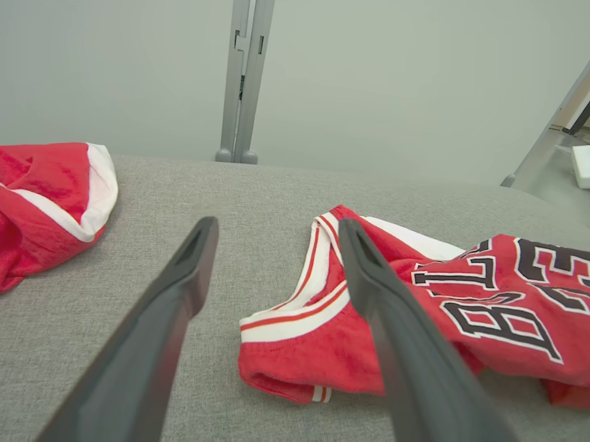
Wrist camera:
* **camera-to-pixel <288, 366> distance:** 17.0 cm
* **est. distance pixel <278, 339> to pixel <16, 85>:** 71.7 cm
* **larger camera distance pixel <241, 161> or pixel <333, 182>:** Pixel <241, 161>
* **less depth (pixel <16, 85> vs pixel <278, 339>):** Pixel <278, 339>
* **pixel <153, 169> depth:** 36.3 cm
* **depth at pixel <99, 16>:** 49.8 cm
